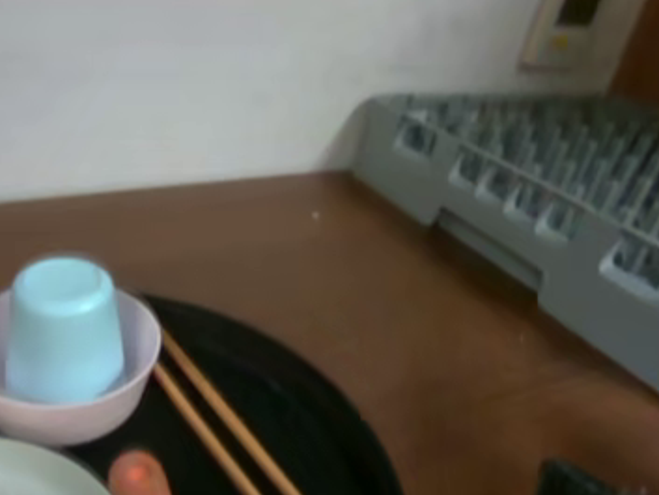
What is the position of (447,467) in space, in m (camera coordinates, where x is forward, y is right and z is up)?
(0.395, 0.074, -0.141)

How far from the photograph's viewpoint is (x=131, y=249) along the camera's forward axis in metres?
0.543

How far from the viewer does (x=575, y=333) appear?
568mm

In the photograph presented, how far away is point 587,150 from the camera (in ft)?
2.929

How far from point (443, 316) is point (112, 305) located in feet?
1.013

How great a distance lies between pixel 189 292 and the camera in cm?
50.5

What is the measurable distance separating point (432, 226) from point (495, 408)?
0.287m

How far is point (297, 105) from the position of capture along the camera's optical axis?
28.58 inches

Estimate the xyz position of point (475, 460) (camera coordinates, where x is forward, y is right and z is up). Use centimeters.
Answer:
(40.7, 9.4, -14.0)

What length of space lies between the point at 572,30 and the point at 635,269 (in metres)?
0.526

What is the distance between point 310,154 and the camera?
774mm

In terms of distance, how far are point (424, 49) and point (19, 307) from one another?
0.628 m

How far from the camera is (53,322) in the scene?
31.6 cm

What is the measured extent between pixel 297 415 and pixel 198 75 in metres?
0.392

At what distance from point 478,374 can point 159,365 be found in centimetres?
24.6

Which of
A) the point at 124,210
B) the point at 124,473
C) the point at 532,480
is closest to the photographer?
the point at 124,473

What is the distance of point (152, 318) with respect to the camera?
15.14 inches

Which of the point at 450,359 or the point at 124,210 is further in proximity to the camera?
the point at 124,210

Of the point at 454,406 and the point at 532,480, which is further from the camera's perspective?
the point at 454,406

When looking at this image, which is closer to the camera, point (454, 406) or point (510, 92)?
point (454, 406)

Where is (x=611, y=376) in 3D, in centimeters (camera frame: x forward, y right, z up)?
(52.3, 22.6, -10.5)

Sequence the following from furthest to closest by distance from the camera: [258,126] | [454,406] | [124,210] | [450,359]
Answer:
[258,126] > [124,210] > [450,359] > [454,406]

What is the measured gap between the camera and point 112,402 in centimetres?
33.1
